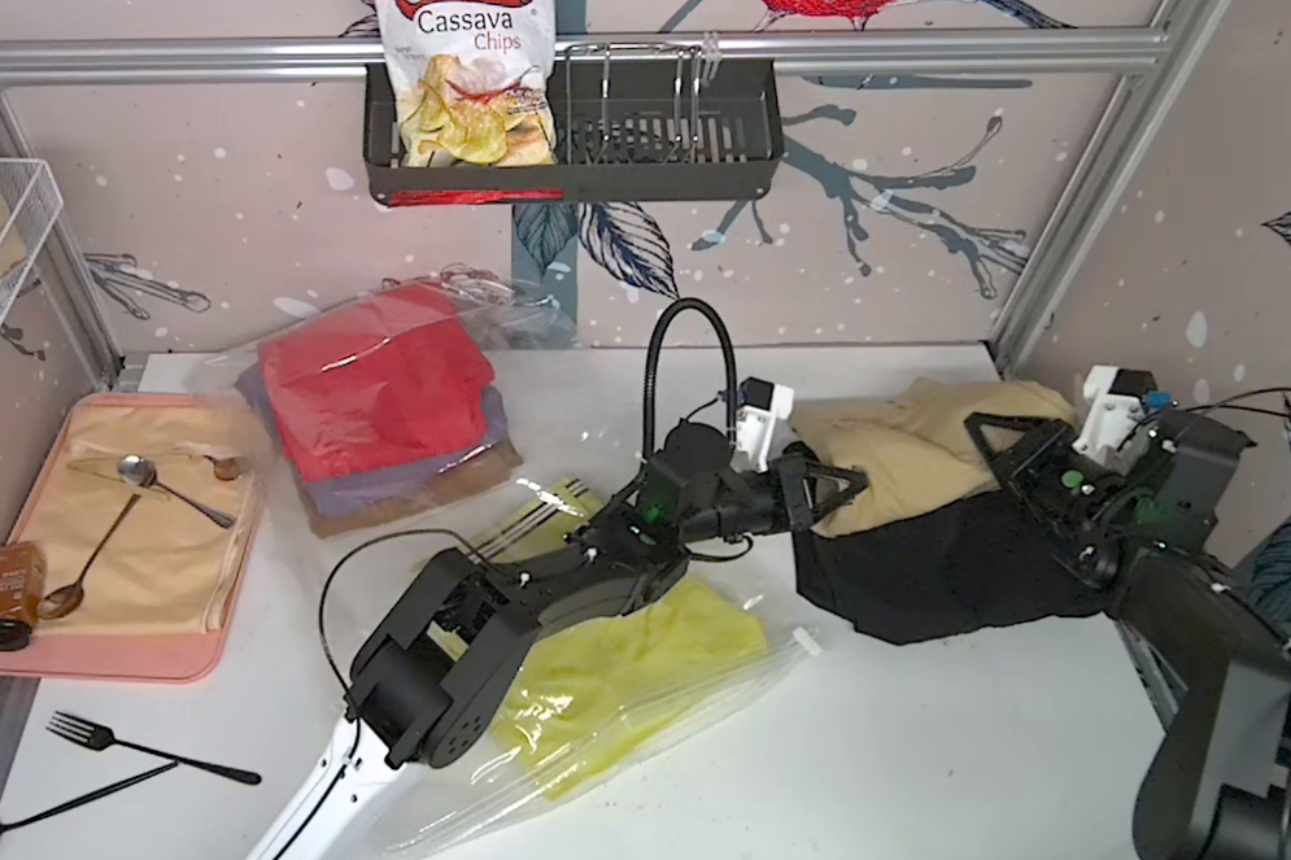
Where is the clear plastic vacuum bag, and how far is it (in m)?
(371, 404), 1.059 m
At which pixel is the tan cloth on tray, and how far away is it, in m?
(148, 509), 1.078 m
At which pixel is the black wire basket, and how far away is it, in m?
(637, 122), 1.094 m
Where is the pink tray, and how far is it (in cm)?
(130, 558), 103.3 cm
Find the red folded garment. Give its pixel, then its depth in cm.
(388, 378), 107.6 cm
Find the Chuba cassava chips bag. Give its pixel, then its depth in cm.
(469, 29), 83.8 cm
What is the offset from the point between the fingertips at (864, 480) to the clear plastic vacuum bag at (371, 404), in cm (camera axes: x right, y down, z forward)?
-49.3, -7.8, 16.1
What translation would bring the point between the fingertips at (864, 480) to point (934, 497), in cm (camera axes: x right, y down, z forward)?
6.2, 1.5, -1.1
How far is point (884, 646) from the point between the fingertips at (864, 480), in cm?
18.1
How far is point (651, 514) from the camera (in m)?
0.839
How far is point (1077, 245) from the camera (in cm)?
111.2
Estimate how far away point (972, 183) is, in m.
1.117
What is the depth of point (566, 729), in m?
0.847
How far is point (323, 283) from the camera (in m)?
1.200
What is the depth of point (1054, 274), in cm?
114.4
